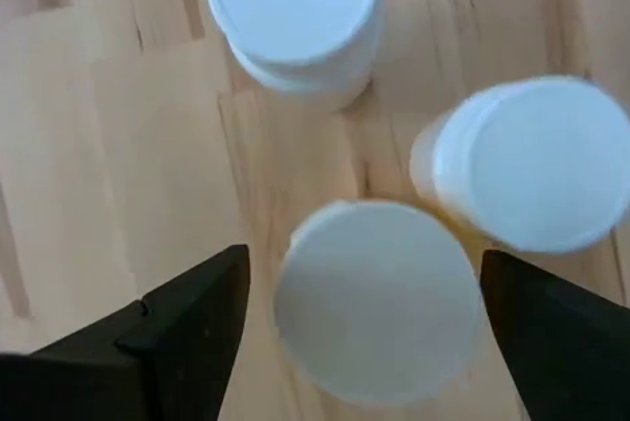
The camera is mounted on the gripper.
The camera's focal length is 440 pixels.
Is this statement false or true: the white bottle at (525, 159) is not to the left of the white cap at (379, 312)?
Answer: True.
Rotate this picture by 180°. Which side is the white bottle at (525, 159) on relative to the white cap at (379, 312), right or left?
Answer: Left.
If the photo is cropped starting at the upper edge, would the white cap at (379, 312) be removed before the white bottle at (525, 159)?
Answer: No.
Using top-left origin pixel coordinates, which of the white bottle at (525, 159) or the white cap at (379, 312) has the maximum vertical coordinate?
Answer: The white cap.
